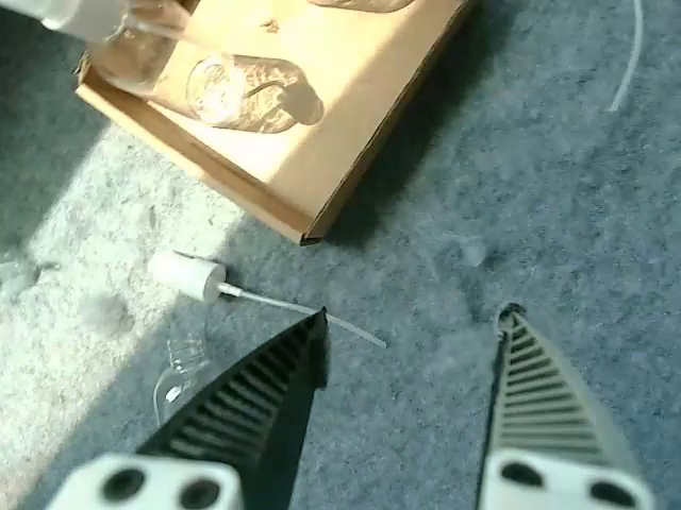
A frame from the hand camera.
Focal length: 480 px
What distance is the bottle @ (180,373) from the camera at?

About 0.299 metres from the camera.

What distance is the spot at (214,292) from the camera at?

About 0.285 metres from the camera.

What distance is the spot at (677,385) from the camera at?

About 0.242 metres from the camera.

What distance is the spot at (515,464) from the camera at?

About 0.074 metres from the camera.

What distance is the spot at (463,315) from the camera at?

About 0.260 metres from the camera.

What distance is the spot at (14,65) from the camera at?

About 0.308 metres from the camera.

